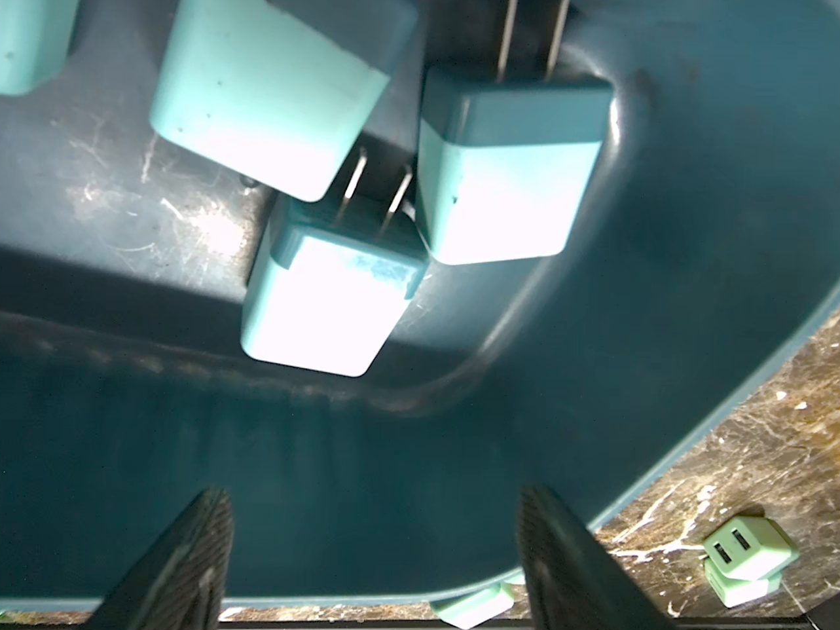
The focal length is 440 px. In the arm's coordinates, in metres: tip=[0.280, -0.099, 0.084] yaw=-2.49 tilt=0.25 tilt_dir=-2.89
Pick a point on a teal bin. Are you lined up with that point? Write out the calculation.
Teal bin: at (9, 388)
Going straight down, the gripper lands at: (339, 365)
Offset right in the image ≈ -0.090 m
Offset up in the image ≈ 0.001 m
Image right, in the arm's axes = (cos(yaw), sin(yaw)) = (cos(-2.49), sin(-2.49)) = (-0.795, -0.606)
Image up, in the arm's axes = (-sin(yaw), cos(yaw)) = (0.606, -0.795)
Move = offset right × image right + offset up × image up = -0.090 × (-0.795, -0.606) + 0.001 × (0.606, -0.795) = (0.072, 0.054) m
New position = tip + move = (0.280, -0.099) + (0.072, 0.054) = (0.352, -0.045) m
Length of the move = √(0.072² + 0.054²) = 0.090 m
Lined up (within 0.02 m)? 0.090 ≥ 0.02, so no
